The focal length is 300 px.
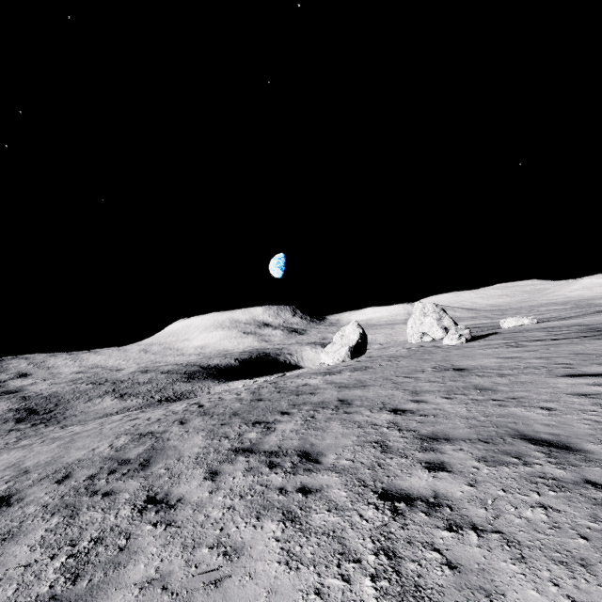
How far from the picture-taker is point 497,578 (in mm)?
2676

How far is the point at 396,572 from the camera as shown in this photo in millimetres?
2932

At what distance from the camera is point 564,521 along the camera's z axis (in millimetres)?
3186

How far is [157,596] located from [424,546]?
113 inches

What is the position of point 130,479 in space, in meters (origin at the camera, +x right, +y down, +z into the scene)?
(-3.67, 3.83, 6.46)

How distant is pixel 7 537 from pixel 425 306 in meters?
44.0

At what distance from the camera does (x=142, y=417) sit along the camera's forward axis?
1533 centimetres

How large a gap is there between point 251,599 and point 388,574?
135cm

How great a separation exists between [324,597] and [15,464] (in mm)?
12012

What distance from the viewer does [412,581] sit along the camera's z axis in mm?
2799

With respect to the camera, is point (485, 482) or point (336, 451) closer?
point (485, 482)

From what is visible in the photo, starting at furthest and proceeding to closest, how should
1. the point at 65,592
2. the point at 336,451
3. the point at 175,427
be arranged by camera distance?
the point at 175,427 > the point at 336,451 > the point at 65,592

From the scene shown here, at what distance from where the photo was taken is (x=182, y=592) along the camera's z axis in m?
3.18

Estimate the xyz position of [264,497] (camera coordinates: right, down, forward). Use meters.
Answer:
(-0.57, 3.10, 4.75)

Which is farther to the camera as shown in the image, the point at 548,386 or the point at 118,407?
the point at 118,407

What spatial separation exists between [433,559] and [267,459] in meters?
3.88

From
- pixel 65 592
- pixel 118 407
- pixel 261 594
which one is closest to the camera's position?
pixel 261 594

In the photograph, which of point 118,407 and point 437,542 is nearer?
point 437,542

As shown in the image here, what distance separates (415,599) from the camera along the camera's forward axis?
2.62 metres

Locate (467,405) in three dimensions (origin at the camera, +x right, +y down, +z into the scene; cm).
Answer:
(412, 260, 746)

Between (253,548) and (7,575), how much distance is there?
3335 millimetres

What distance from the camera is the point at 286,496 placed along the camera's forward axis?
15.3 ft

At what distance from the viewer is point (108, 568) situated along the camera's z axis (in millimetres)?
3742
